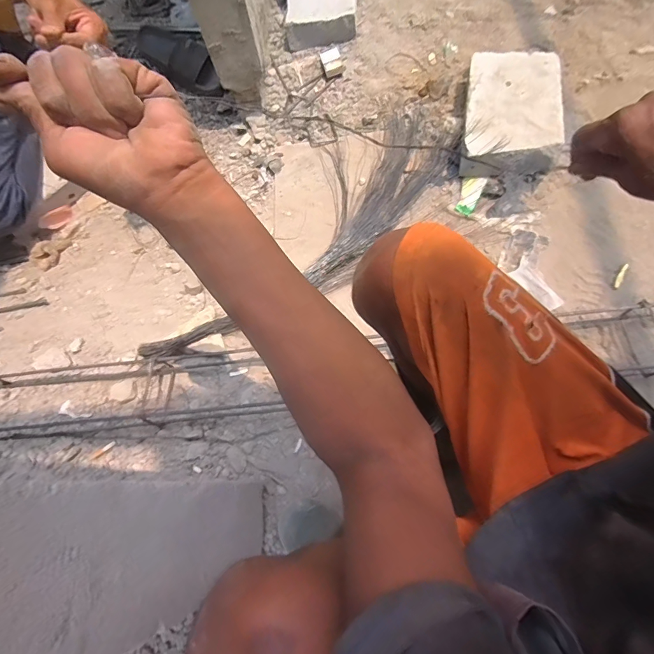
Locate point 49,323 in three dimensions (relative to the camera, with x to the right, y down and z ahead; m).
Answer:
(-0.594, -0.011, 0.832)

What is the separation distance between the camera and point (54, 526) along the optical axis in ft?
0.749

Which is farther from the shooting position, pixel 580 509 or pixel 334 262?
pixel 334 262

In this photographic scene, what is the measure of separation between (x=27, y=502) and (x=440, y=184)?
888 millimetres

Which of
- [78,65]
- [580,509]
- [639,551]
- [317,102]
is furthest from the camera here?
[317,102]

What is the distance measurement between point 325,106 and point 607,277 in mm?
795

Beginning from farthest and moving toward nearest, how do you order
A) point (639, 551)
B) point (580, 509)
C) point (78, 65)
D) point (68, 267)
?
1. point (68, 267)
2. point (580, 509)
3. point (639, 551)
4. point (78, 65)

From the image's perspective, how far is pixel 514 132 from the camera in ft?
2.561

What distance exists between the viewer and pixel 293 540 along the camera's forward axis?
602 mm

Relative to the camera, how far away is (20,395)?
760 millimetres

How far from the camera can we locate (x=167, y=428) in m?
0.739

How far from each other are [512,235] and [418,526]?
729 mm

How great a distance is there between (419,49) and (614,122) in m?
0.969

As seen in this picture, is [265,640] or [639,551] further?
[639,551]

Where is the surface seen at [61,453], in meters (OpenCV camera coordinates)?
(-0.474, 0.223, 0.703)

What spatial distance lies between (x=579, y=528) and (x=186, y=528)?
364 millimetres

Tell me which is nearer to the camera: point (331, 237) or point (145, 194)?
point (145, 194)

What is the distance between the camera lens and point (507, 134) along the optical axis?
78.3cm

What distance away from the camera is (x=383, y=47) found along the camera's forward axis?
1.040m

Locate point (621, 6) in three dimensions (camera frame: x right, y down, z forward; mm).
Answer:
(785, -856, 970)

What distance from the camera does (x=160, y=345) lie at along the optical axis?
749mm

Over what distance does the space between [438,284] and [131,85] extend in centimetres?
24.7

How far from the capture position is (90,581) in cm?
25.1
